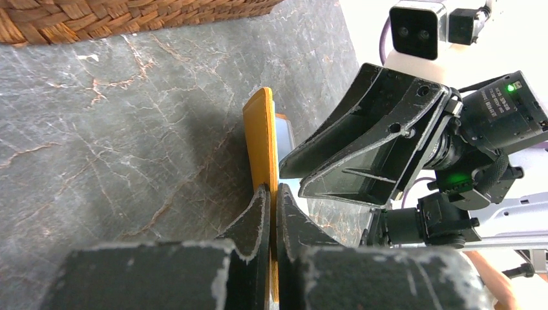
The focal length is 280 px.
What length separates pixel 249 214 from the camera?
0.101m

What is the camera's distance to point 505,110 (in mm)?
224

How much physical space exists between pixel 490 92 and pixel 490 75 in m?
0.494

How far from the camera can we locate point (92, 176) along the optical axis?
0.406 ft

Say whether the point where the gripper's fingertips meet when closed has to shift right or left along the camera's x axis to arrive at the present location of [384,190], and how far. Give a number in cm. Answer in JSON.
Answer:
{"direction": "right", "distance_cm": 8.4}

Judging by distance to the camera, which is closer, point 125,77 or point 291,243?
point 291,243

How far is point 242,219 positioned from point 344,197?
4.92 inches

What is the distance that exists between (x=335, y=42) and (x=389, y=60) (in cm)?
32.4

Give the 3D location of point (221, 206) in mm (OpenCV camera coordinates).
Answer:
(-38, 34, 187)

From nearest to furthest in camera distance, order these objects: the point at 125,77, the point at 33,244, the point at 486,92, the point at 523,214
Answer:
the point at 33,244
the point at 125,77
the point at 486,92
the point at 523,214

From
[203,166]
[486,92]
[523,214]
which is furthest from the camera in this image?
[523,214]

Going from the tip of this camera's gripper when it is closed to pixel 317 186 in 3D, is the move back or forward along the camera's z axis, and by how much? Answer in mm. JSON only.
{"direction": "forward", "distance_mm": 41}

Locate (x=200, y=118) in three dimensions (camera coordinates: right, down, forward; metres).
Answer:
(-0.053, -0.025, 0.188)

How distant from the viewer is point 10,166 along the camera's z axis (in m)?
0.101

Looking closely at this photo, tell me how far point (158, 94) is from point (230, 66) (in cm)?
8.2

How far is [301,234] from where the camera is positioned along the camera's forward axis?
0.082 metres

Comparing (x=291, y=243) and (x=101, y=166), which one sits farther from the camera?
(x=101, y=166)

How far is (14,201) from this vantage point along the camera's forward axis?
100mm

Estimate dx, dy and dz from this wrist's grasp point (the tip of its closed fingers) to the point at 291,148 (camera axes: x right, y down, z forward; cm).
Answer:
(1.4, -2.6, 12.9)

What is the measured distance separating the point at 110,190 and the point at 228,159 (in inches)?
3.42

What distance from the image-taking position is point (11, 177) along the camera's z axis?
10.1cm

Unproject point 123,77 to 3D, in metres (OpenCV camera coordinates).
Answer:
(-0.082, -0.042, 0.146)

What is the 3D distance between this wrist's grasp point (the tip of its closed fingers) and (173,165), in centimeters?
6.2

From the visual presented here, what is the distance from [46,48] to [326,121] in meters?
0.173

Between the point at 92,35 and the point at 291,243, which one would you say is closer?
the point at 291,243

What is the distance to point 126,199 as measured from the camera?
0.135 m

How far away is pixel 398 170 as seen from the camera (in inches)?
8.26
